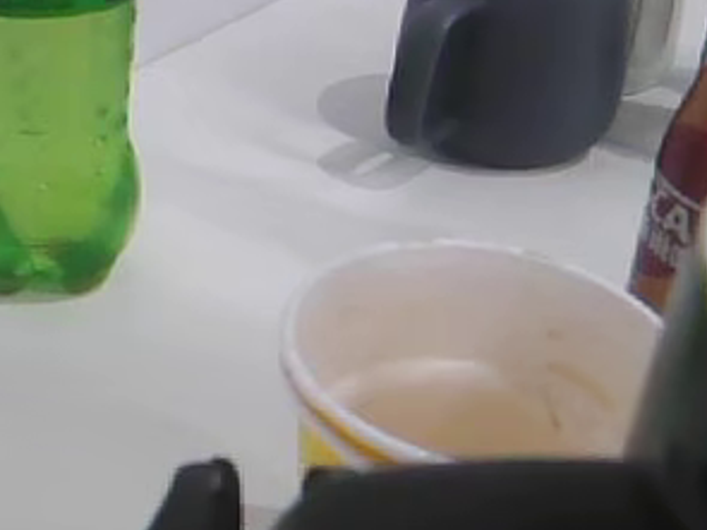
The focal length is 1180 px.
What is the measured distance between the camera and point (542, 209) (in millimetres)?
445

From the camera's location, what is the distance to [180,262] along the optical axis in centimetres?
38.8

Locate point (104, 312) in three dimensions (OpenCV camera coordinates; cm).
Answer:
(-7.6, 1.5, 35.7)

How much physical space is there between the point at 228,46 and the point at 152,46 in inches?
1.68

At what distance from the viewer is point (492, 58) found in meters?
0.45

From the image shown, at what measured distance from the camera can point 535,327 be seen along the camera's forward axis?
24.3cm

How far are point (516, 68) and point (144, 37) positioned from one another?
183 millimetres

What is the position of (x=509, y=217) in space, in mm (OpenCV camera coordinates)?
(56, -18, 437)

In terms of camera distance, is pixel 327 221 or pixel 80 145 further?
pixel 327 221

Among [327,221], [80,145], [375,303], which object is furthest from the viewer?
[327,221]

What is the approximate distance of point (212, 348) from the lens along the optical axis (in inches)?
13.64

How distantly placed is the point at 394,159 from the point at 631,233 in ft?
0.31

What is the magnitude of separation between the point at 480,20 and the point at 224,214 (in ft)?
0.39

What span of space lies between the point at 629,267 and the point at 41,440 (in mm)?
211

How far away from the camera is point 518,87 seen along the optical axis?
1.472ft

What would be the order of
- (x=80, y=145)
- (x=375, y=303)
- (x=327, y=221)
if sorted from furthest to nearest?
1. (x=327, y=221)
2. (x=80, y=145)
3. (x=375, y=303)

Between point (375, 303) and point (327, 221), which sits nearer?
point (375, 303)

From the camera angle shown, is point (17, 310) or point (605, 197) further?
point (605, 197)

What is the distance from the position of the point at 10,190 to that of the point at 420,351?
155 mm

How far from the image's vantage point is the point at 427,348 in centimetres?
25.0

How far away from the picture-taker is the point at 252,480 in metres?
0.30

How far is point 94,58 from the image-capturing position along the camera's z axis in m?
0.33

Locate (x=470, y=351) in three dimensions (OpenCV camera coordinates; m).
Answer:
(0.024, 0.018, 0.250)
